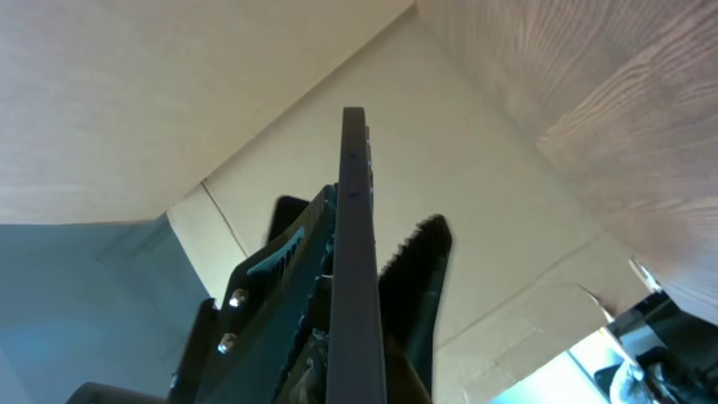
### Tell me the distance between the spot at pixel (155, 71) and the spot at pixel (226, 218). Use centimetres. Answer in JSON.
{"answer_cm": 50}

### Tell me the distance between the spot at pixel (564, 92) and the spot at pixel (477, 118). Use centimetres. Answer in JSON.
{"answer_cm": 38}

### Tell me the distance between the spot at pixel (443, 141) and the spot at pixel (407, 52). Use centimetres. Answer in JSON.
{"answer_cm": 22}

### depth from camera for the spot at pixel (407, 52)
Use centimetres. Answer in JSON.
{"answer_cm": 94}

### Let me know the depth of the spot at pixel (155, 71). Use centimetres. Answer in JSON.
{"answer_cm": 57}

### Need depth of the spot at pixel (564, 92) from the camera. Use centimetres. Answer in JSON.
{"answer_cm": 55}

